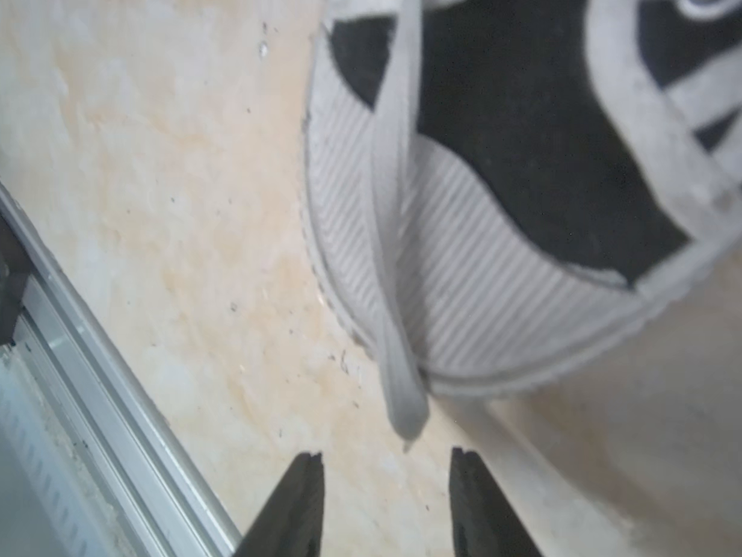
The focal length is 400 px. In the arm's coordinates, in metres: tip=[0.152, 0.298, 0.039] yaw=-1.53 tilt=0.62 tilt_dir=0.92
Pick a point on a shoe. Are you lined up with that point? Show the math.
Shoe: pixel (610, 29)
Spot straight below the gripper: (437, 403)
Gap right in the picture: about 0.041 m
Gap up in the picture: about 0.080 m
Picture right, in the arm's axes = (cos(yaw), sin(yaw)) = (cos(-1.53), sin(-1.53)) = (0.041, -0.999)
Picture up, in the arm's axes = (-sin(yaw), cos(yaw)) = (0.999, 0.041)
Move = gap right * picture right + gap up * picture up = 0.041 * (0.041, -0.999) + 0.080 * (0.999, 0.041) = (0.082, -0.038) m
New position = tip + move = (0.152, 0.298) + (0.082, -0.038) = (0.234, 0.260) m
Distance to move = sqrt(0.082^2 + (-0.038)^2) = 0.090 m
Lined up (within 0.02 m)? 0.090 >= 0.02, so no
